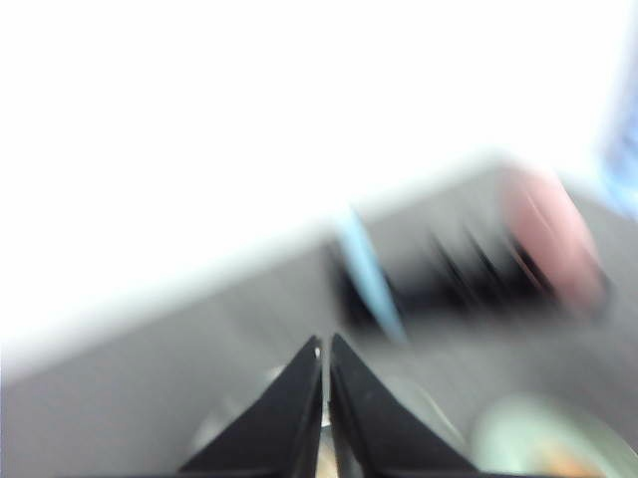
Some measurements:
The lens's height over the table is 57.0 centimeters.
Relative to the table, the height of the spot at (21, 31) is 43.6 centimeters.
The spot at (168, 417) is 0.0 centimeters above the table.
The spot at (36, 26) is 43.8 centimeters above the table.
